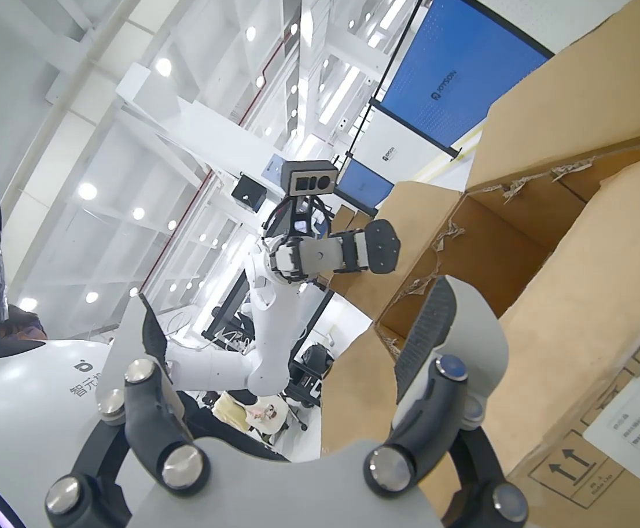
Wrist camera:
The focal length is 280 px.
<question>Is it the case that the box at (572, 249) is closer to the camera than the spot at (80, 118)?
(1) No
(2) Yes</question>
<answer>(2) Yes</answer>
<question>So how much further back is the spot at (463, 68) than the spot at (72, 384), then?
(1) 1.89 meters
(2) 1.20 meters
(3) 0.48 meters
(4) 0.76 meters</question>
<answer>(1) 1.89 meters</answer>
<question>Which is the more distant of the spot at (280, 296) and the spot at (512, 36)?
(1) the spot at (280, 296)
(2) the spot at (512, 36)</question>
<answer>(2) the spot at (512, 36)</answer>
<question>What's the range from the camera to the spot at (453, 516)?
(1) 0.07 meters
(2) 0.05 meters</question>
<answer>(1) 0.07 meters</answer>
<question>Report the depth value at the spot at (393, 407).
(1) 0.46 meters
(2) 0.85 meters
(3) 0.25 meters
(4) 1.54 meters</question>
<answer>(3) 0.25 meters</answer>
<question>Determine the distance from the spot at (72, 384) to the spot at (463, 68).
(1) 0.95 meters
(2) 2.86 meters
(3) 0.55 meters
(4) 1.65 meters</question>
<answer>(2) 2.86 meters</answer>
